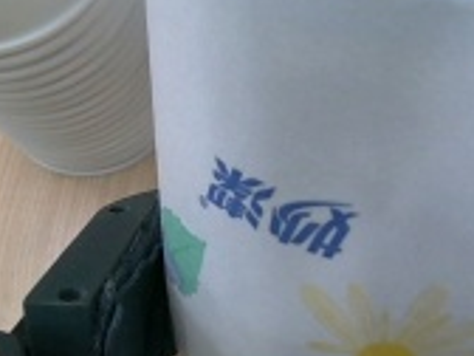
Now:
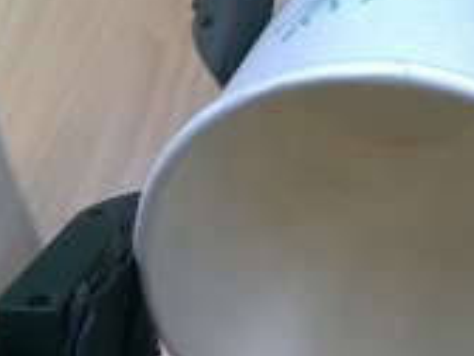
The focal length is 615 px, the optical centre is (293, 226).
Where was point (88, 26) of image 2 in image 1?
out of view
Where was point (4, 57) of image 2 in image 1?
out of view
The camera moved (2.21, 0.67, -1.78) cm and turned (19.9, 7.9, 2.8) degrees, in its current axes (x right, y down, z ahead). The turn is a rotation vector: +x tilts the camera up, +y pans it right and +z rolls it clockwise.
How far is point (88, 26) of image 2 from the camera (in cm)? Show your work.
In image 1: out of view, so can't triangulate
Depth by eye ≈ 35.5 cm
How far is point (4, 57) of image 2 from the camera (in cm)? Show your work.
In image 1: out of view, so can't triangulate
Depth by eye ≈ 33.3 cm
